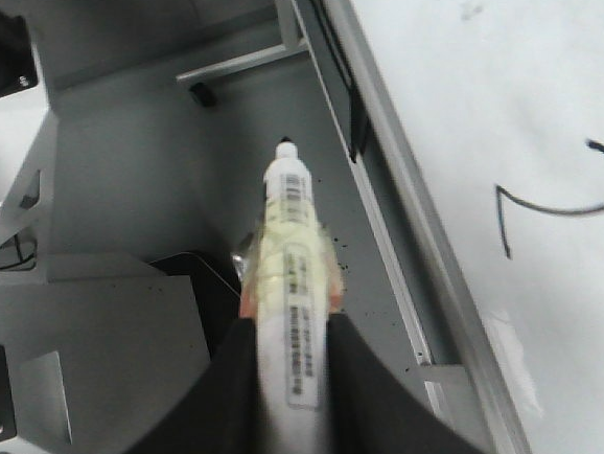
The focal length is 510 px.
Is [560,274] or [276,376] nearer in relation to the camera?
[276,376]

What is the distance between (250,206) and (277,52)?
38.7cm

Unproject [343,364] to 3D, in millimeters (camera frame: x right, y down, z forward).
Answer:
(7, 25, 92)

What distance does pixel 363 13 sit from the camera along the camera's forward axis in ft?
1.100

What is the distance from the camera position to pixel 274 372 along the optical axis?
0.093 meters

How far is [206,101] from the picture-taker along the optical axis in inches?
51.13

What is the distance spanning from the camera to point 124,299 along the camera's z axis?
751mm

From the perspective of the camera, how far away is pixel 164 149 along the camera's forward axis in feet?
4.249

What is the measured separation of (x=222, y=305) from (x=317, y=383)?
3.145ft

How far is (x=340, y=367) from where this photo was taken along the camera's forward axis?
0.093m

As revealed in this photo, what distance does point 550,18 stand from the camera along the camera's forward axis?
230 millimetres

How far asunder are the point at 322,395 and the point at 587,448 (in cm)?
20.5

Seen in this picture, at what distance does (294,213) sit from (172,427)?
0.068 m

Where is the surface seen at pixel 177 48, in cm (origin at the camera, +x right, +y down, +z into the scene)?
(-32.5, -46.4, 132.3)

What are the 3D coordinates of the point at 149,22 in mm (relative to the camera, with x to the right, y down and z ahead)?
(-362, -486, 1209)

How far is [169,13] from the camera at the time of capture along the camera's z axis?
3.919ft

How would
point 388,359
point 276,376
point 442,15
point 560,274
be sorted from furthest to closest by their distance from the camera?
point 388,359, point 442,15, point 560,274, point 276,376

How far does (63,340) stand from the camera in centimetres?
60.2

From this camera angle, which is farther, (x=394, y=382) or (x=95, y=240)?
(x=95, y=240)

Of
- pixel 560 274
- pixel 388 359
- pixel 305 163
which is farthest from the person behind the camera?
pixel 305 163

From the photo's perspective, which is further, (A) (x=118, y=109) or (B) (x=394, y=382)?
(A) (x=118, y=109)

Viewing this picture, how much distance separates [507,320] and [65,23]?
1.190 meters

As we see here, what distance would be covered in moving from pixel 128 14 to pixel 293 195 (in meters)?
1.199
